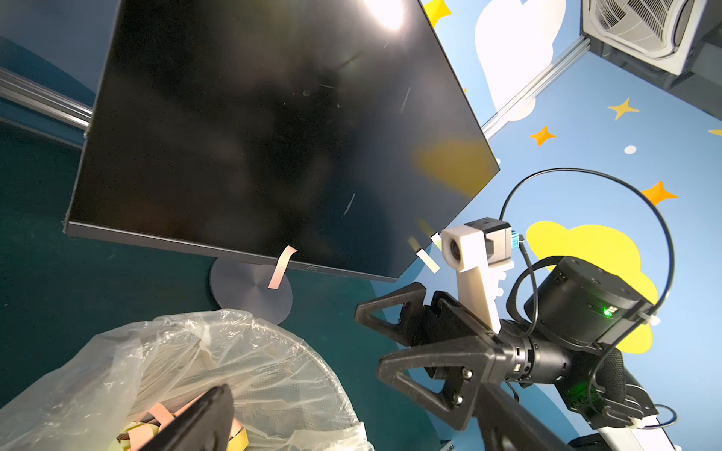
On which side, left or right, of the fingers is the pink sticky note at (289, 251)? left
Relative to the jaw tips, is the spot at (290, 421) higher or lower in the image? lower
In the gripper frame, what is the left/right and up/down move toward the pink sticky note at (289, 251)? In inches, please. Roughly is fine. left: 4; down: 4
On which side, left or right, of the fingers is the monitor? left
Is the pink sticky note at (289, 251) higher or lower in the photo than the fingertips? higher
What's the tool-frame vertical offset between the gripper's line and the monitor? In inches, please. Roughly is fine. up: 3
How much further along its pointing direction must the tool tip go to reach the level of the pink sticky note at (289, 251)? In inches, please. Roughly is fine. 11
